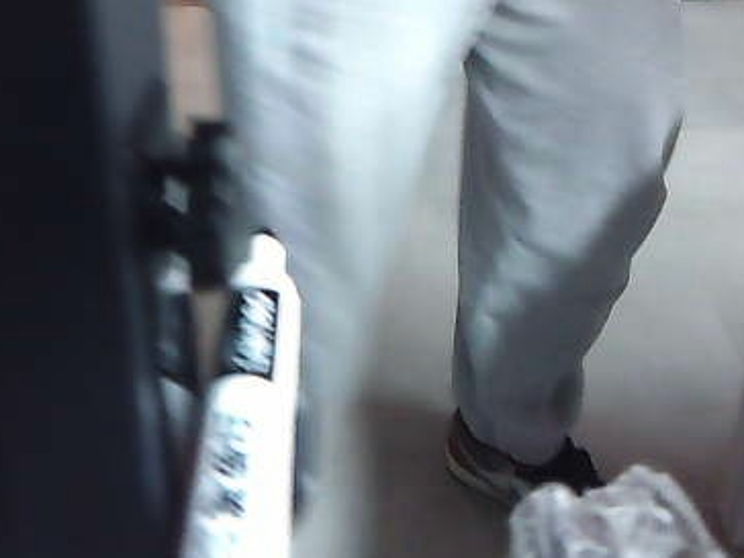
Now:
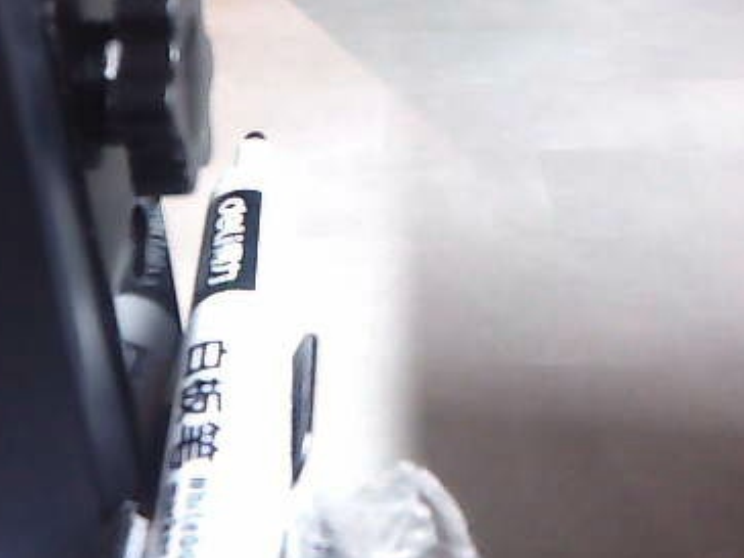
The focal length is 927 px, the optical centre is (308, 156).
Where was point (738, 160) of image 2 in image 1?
[691, 208]
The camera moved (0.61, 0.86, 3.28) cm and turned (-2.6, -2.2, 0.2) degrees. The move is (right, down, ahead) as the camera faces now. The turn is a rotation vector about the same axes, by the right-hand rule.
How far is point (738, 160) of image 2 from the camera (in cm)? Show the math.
In image 1: (691, 208)
Lens distortion: small
Corrected for the turn = (691, 208) rotated by (2.6, 2.2, -0.2) degrees = (733, 165)
Shift in x = 733 − 738 = -5 px, too small to triangulate
Estimated depth ≈ 173.2 cm
